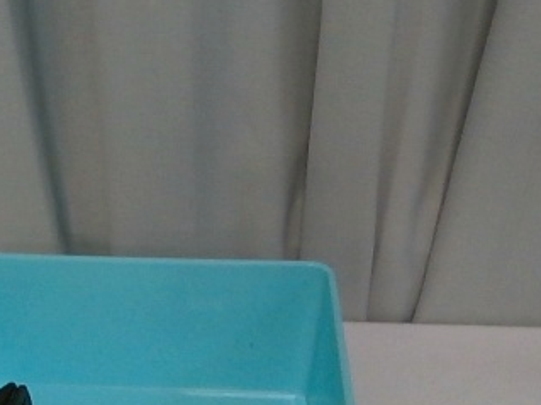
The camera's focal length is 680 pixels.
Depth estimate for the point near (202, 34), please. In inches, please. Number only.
15.9
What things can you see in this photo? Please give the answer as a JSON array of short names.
["bin", "curtain", "pale flat surface", "dark object at the lower left edge"]
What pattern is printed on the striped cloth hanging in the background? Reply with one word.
None
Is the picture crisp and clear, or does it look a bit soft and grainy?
It looks a bit soft and grainy.
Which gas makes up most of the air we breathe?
Nitrogen
